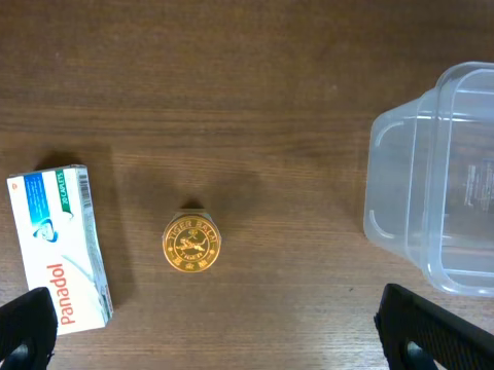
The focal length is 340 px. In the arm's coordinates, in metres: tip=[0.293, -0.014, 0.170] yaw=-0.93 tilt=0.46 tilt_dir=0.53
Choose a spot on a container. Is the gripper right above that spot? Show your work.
Container: pixel (456, 215)
Spot straight below the gripper: (208, 235)
Gap right in the image: about 0.220 m
Gap up in the image: about 0.009 m
Image right, in the arm's axes = (cos(yaw), sin(yaw)) = (cos(-0.93), sin(-0.93)) = (0.598, -0.802)
Image up, in the arm's axes = (-sin(yaw), cos(yaw)) = (0.802, 0.598)
Move = gap right * image right + gap up * image up = 0.220 * (0.598, -0.802) + 0.009 * (0.802, 0.598) = (0.139, -0.171) m
New position = tip + move = (0.293, -0.014) + (0.139, -0.171) = (0.432, -0.185) m
Distance to move = sqrt(0.139^2 + (-0.171)^2) = 0.220 m
Lined up (within 0.02 m)? 0.220 >= 0.02, so no
